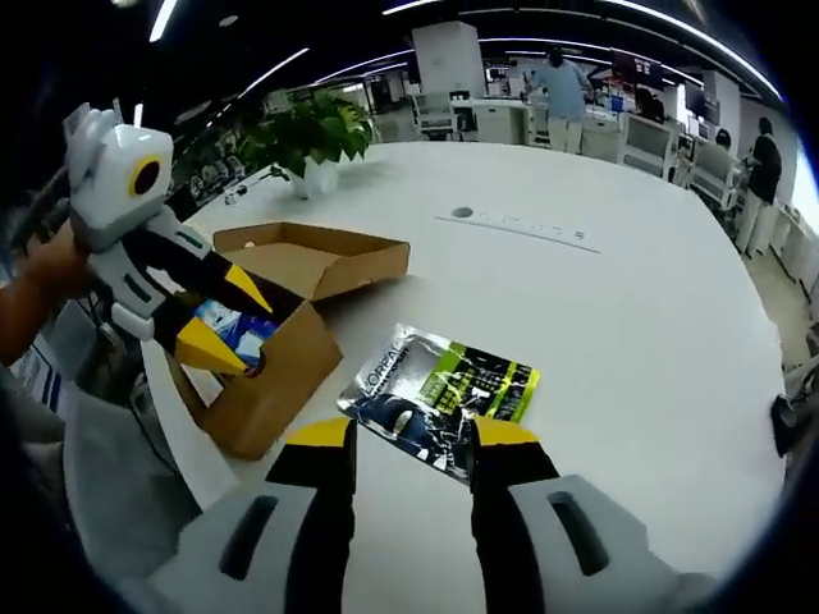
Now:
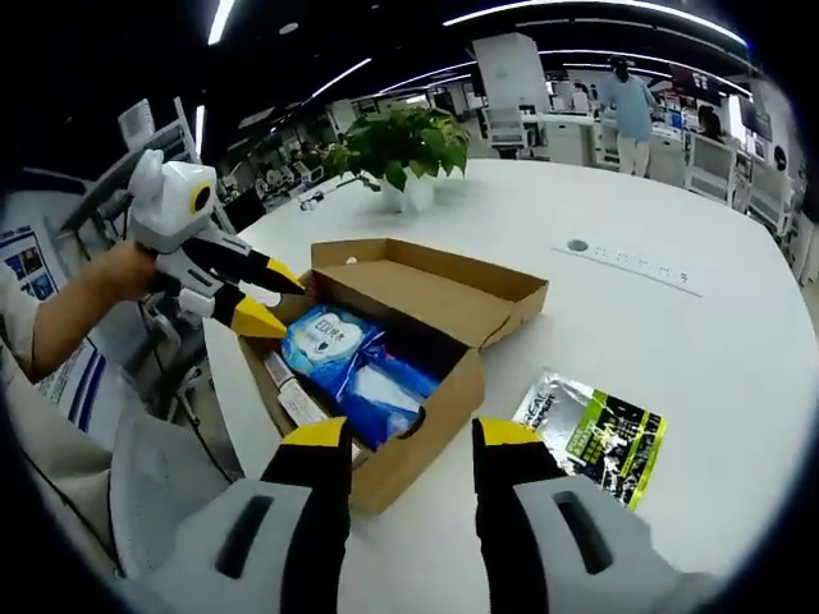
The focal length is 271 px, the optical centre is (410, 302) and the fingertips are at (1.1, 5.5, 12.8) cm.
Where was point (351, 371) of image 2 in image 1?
[235, 337]
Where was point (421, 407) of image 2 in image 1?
[261, 352]
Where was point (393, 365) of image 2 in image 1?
[268, 328]
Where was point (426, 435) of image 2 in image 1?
[276, 379]
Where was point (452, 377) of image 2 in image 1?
[287, 327]
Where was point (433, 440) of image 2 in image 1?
[292, 384]
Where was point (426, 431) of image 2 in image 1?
[275, 375]
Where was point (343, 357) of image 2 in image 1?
[232, 327]
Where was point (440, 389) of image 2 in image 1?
[276, 335]
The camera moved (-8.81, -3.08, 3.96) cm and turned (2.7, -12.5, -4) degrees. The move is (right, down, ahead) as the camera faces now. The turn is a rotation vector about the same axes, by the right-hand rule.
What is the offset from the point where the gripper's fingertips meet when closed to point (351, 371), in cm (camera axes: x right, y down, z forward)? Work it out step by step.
Match in image 1: (235, 337)
Lens distortion: too large to triangulate
Depth ≈ 26.9 cm
Right of the camera ≈ -6.1 cm
Down from the camera ≈ 7.2 cm
Offset = (right, down, depth) - fingertips = (-6.1, 7.2, 26.9) - (1.1, 5.5, 12.8) = (-7.2, 1.7, 14.1) cm
Between the fingers? no
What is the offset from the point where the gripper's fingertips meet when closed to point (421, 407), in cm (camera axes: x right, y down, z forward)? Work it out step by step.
Match in image 1: (261, 352)
Lens distortion: too large to triangulate
Depth ≈ 17.5 cm
Right of the camera ≈ 0.7 cm
Down from the camera ≈ 7.2 cm
Offset = (right, down, depth) - fingertips = (0.7, 7.2, 17.5) - (1.1, 5.5, 12.8) = (-0.4, 1.7, 4.7) cm
Between the fingers? no
